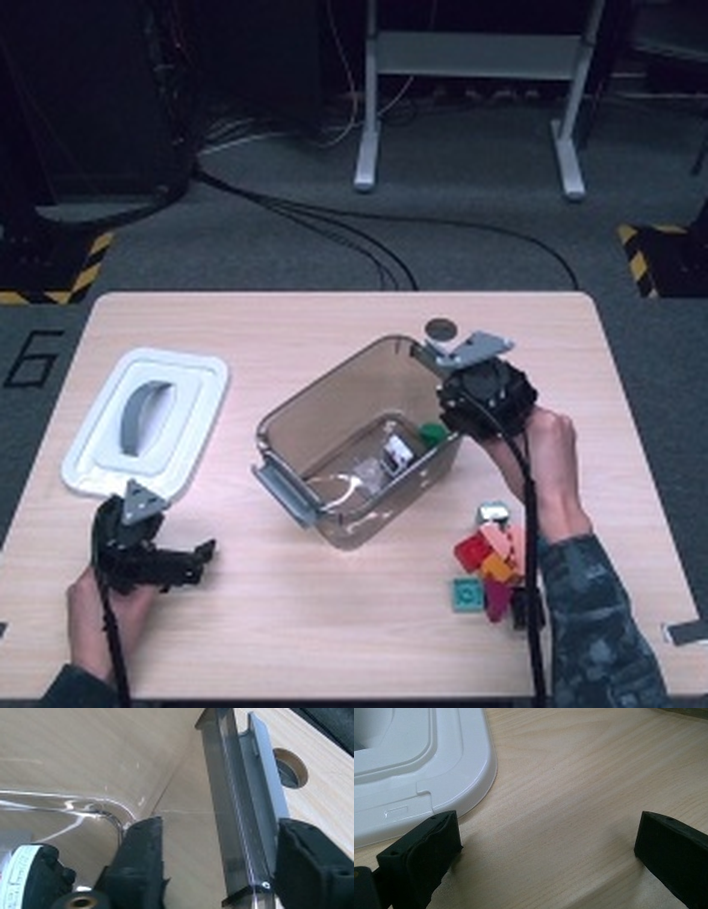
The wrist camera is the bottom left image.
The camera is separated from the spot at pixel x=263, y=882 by 4.9in.
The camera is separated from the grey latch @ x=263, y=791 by 6.0in.
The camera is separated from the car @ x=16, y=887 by 6.1in.
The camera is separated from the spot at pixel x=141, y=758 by 9.1in.
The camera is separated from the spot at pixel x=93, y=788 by 10.6in.
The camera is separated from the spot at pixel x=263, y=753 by 6.3in.
